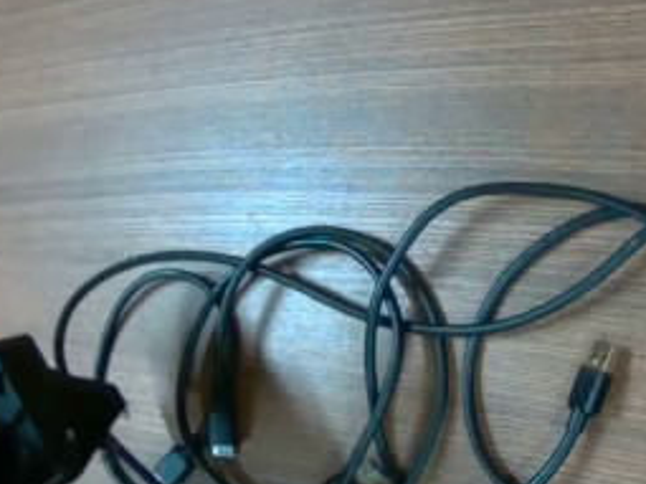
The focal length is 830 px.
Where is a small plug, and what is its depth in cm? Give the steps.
Pixel: (589, 388)
Edge pixels: (577, 414), (611, 346)
Apparent size = sqrt((611 - 577)^2 + (414 - 346)^2) = 76 px
True size: about 3.3 cm
Depth = focal length * true size / apparent size = 830 * 3.3 / 76 = 36.0 cm
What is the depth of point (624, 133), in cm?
36.5
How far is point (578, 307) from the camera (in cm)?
36.4
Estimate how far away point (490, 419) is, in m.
0.38
